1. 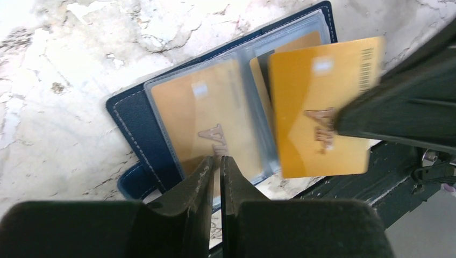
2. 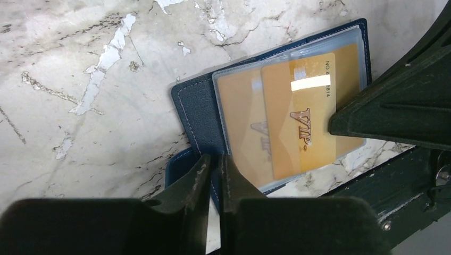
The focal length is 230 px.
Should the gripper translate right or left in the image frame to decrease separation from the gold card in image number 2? Right
